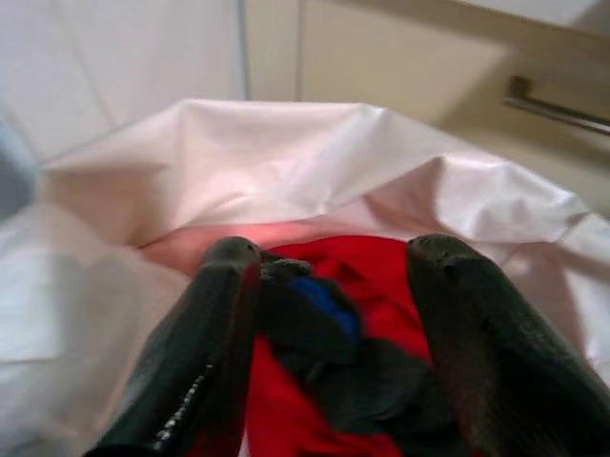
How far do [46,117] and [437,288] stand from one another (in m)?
0.222

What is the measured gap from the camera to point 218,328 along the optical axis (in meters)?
0.062

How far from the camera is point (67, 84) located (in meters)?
0.212

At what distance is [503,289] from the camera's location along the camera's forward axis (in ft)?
0.225

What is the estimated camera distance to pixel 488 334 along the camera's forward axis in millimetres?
62

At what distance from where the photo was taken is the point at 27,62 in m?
0.192

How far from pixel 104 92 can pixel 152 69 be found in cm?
3.8

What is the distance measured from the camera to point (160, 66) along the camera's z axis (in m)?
0.256

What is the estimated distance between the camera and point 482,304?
6.5 cm

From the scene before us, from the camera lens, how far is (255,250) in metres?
0.091

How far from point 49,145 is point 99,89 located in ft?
0.141

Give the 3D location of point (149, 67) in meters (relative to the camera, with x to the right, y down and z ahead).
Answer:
(-0.100, -0.100, 0.249)

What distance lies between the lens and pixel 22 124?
0.656 ft

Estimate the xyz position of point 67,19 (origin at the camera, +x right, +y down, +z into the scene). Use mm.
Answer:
(-122, -105, 199)

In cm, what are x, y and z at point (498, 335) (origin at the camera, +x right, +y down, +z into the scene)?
(3.1, 1.8, 6.1)

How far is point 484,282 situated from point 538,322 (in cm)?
1.1
